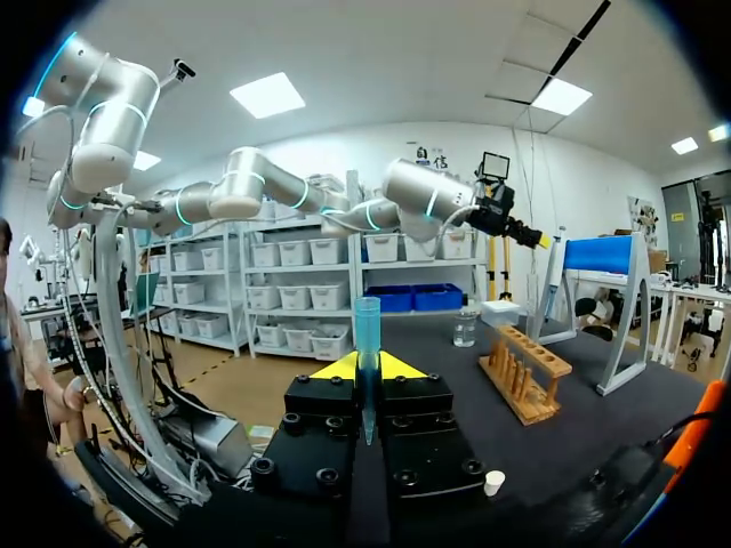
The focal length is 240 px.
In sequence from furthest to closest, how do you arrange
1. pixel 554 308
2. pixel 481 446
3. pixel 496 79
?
pixel 554 308 > pixel 496 79 > pixel 481 446

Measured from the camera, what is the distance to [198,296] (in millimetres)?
2579

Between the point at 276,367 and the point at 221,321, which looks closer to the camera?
the point at 276,367

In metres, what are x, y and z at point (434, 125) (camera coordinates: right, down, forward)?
(0.773, -1.707, 2.473)

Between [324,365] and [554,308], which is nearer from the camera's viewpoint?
[324,365]

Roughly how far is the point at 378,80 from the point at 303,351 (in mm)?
2677

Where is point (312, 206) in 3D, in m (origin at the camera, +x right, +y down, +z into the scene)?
(-0.182, -0.191, 0.727)

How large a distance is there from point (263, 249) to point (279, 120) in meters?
1.535

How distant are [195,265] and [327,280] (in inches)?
70.33

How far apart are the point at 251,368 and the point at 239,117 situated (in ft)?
8.871

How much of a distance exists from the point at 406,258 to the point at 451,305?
0.565 meters

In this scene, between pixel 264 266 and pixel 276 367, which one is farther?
pixel 264 266

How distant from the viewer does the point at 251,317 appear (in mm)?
2444

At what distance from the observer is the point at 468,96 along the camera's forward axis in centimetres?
189.7

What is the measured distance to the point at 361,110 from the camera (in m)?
2.274

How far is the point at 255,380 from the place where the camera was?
1757mm

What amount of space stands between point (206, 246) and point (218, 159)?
4.313 ft

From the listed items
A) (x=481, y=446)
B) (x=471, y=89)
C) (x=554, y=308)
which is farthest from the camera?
(x=554, y=308)

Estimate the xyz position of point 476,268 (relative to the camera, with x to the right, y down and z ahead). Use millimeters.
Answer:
(1128, 22, 2384)

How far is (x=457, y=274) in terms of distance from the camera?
2.503 m

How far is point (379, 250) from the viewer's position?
202.2cm

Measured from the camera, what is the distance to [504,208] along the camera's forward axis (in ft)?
1.429

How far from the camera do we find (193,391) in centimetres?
139.7
